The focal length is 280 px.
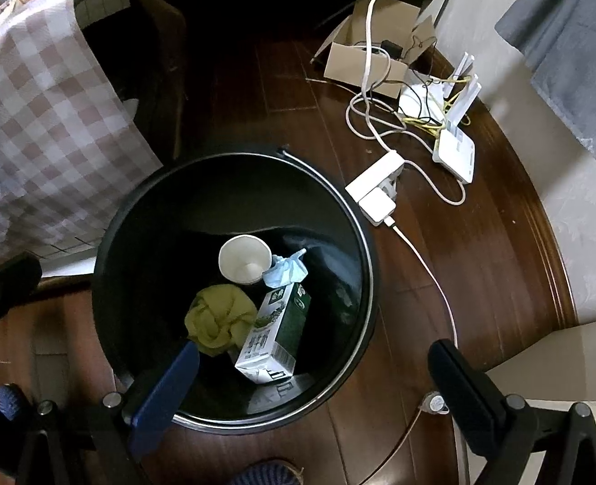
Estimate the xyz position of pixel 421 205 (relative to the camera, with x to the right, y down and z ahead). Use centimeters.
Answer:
(24.1, -7.5, 50.6)

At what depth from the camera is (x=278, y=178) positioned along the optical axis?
0.262m

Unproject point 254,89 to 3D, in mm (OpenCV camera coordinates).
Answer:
(-111, -381, 612)

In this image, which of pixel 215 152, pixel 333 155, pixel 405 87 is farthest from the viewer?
pixel 405 87

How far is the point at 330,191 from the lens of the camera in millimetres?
224

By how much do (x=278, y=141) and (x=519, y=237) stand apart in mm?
588

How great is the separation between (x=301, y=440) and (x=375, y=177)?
0.443 metres

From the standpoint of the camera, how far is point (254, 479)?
0.280 m

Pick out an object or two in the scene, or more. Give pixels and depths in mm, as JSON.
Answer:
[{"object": "dark wooden floor", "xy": [482, 266], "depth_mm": 467}, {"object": "black trash bin", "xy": [355, 229], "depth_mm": 211}]

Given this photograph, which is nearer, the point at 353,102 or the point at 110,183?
the point at 110,183

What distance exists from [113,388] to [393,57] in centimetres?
103.1

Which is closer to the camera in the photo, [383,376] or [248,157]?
[248,157]

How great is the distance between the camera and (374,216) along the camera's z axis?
1.466 ft

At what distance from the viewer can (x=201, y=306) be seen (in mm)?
340

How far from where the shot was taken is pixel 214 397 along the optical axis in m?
0.222

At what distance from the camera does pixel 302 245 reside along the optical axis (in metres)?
0.351

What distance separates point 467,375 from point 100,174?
26.5 cm

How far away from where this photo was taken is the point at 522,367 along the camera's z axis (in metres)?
0.321
